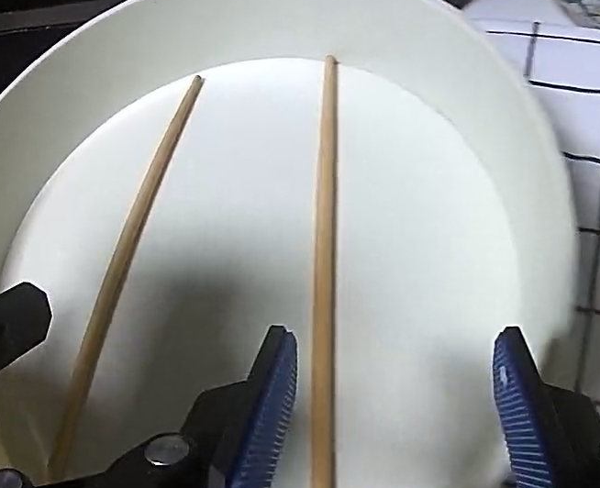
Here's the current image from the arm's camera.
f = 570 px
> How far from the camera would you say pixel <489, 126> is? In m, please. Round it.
~0.21 m
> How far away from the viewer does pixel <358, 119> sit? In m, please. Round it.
~0.26 m
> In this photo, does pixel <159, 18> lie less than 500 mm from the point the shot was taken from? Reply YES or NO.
YES
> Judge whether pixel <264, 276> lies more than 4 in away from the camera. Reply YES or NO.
YES
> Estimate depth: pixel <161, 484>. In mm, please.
~73 mm
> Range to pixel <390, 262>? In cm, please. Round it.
~23 cm
